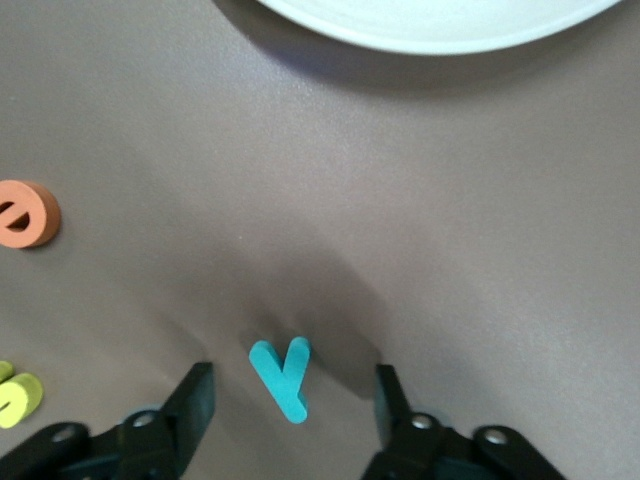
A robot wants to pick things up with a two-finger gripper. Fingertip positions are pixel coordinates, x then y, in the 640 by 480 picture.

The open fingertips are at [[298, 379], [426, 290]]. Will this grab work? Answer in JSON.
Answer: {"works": false, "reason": "finger_hits_object"}

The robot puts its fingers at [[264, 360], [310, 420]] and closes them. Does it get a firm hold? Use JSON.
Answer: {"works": false, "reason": "finger_hits_object"}

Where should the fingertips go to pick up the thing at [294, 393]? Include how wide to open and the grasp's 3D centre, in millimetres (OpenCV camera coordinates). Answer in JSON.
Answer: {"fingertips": [[232, 381], [341, 371]], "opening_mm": 44, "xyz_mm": [-14, 54, 155]}

